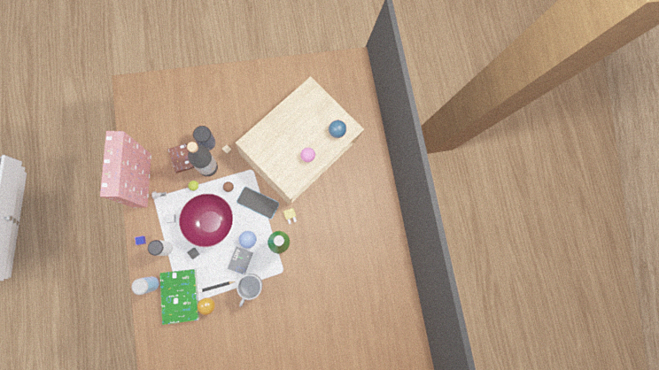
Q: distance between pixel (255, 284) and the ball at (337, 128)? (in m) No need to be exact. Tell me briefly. About 0.7 meters apart.
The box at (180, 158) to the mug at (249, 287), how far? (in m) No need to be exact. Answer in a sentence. I'd say 0.6 meters.
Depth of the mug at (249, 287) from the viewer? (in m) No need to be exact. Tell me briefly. Maybe 1.5 meters.
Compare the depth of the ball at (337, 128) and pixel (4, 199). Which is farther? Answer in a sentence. That's pixel (4, 199).
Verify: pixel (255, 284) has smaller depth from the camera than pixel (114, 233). Yep
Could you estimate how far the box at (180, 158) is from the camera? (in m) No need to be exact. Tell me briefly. 1.5 meters, roughly.
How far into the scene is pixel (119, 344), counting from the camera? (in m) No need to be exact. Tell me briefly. Somewhere near 2.0 meters.
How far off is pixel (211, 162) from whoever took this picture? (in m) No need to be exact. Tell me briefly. Maybe 1.4 meters.
